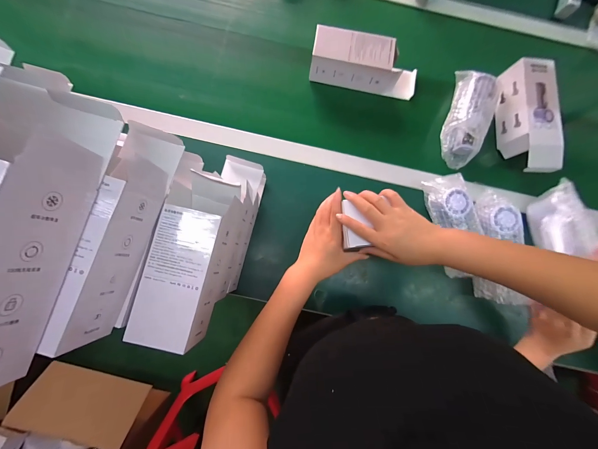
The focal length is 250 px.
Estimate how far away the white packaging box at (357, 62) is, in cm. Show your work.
Opposite edges: (312, 50), (417, 72)
True size ≈ 22.8 cm
Size in pixels = √((417 − 312)² + (72 − 50)²) = 107 px
Distance from the camera = focal length × true size ÷ size in pixels = 250 × 22.8 ÷ 107 = 53.3 cm
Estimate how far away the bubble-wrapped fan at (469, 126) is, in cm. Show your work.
Opposite edges: (479, 72), (456, 170)
True size ≈ 21.3 cm
Size in pixels = √((479 − 456)² + (170 − 72)²) = 101 px
Distance from the camera = focal length × true size ÷ size in pixels = 250 × 21.3 ÷ 101 = 52.7 cm
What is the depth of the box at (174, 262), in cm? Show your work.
Opposite edges: (216, 178), (163, 351)
True size ≈ 23.6 cm
Size in pixels = √((216 − 163)² + (351 − 178)²) = 181 px
Distance from the camera = focal length × true size ÷ size in pixels = 250 × 23.6 ÷ 181 = 32.6 cm
